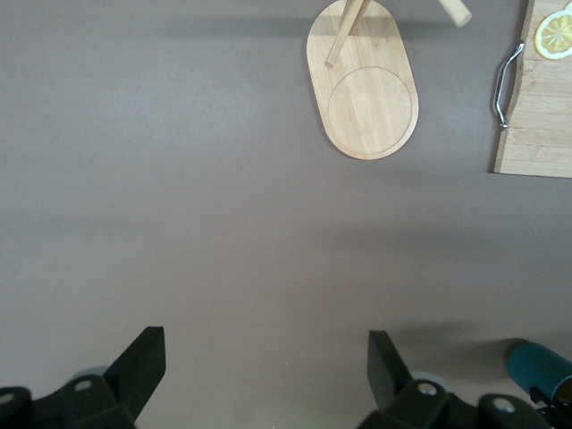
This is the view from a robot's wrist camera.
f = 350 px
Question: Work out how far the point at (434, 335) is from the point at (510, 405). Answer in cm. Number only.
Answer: 54.1

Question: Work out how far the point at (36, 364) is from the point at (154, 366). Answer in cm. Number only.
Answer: 65.5

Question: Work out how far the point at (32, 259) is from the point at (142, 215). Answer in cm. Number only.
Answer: 20.9

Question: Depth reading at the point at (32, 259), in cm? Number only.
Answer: 57.1

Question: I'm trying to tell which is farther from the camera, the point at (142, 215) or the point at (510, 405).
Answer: point at (142, 215)

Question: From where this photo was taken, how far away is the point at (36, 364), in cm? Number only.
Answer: 61.9

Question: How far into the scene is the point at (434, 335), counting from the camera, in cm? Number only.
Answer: 58.0

